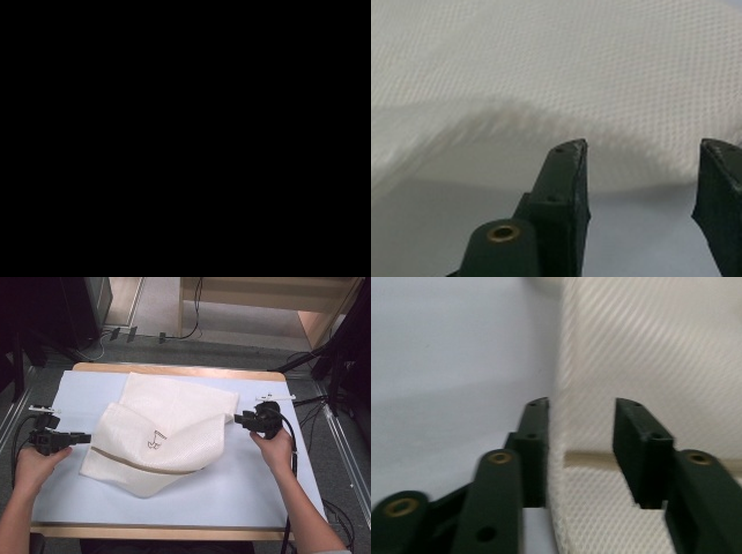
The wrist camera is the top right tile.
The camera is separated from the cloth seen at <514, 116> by 6.3 inches.
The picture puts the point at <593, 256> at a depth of 6.6 inches.
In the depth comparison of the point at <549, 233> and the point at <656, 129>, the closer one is the point at <549, 233>.
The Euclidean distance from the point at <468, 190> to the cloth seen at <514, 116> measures 2.8 inches.
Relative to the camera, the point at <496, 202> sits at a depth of 8.1 inches.
